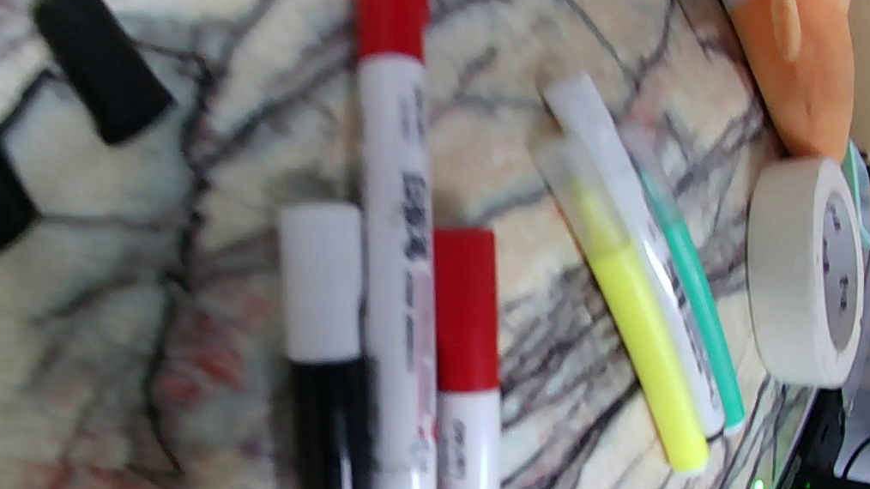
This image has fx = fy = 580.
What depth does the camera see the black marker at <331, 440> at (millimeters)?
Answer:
It's 115 millimeters away.
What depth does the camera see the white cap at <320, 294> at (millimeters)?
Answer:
It's 113 millimeters away.
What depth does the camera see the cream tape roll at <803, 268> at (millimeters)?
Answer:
It's 190 millimeters away.
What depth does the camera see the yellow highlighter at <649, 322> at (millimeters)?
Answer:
It's 163 millimeters away.
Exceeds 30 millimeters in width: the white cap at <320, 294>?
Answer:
No
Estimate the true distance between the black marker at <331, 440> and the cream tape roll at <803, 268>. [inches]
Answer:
8.3 inches
